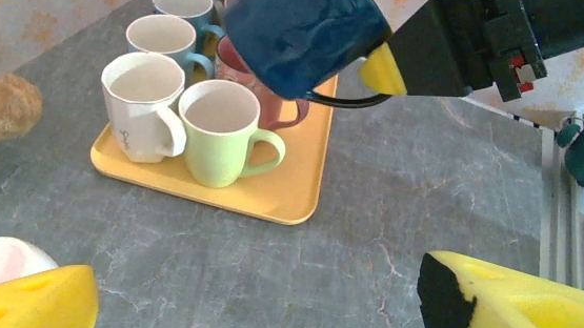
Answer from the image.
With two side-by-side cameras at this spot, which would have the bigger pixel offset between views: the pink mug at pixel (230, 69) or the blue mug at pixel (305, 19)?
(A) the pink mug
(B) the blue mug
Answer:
(B)
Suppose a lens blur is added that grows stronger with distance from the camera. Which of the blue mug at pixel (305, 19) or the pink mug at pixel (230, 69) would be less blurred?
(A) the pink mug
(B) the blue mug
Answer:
(B)
